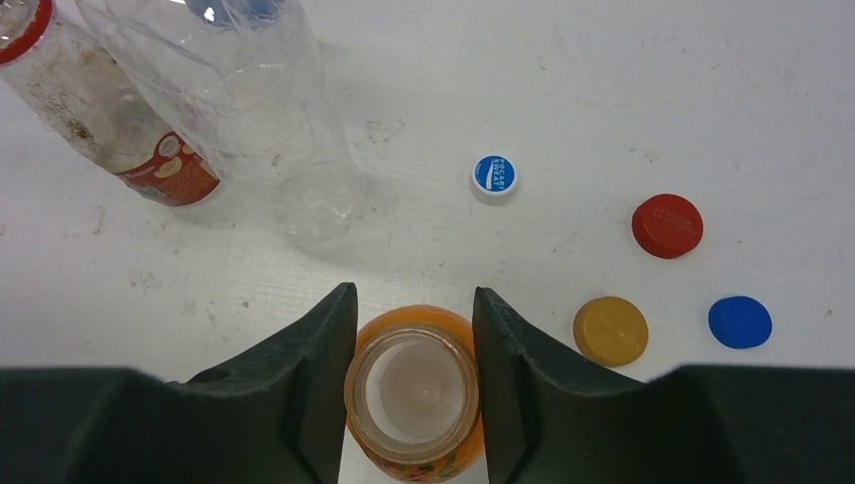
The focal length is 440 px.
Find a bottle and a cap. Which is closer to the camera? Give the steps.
Bottle: pixel (60, 71), depth ≈ 16.9 cm
Cap: pixel (666, 217), depth ≈ 26.8 cm
Compare the depths: 16.9 < 26.8
Closer to the camera: bottle
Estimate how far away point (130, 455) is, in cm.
3.9
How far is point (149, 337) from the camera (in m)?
0.255
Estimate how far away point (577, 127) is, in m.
0.297
